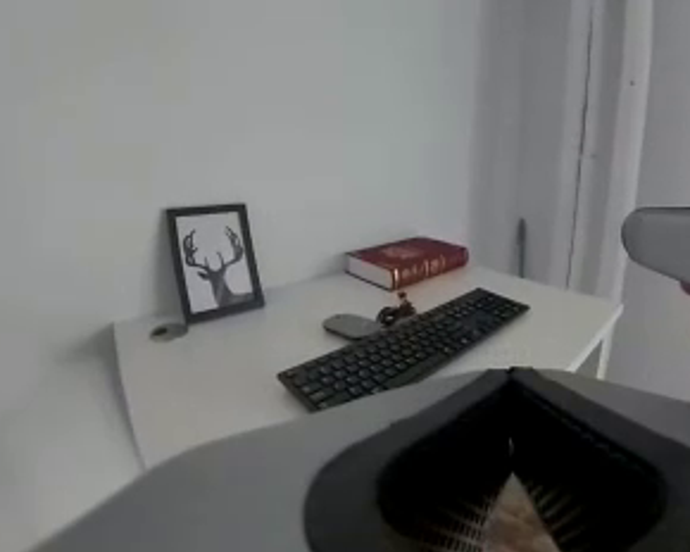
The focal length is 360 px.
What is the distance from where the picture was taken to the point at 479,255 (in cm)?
124.2

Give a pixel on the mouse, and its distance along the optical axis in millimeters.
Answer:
(353, 324), 648 millimeters

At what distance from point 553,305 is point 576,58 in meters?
0.791

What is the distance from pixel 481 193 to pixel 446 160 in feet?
0.735

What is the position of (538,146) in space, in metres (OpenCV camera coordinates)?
(0.708, -0.480, 1.151)

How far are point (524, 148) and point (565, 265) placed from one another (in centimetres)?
51.2

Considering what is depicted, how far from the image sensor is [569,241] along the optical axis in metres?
0.981

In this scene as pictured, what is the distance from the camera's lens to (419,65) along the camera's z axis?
2.851 feet

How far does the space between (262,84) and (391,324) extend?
0.529 metres

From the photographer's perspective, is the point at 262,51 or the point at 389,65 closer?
the point at 262,51

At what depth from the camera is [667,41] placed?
2.057 ft

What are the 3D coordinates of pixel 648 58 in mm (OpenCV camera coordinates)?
(809, -597, 624)

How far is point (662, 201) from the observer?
805 millimetres

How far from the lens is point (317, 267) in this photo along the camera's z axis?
0.897 metres

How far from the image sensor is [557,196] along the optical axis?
3.208 ft

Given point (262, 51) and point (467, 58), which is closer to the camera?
point (262, 51)

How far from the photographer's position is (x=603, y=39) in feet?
2.320
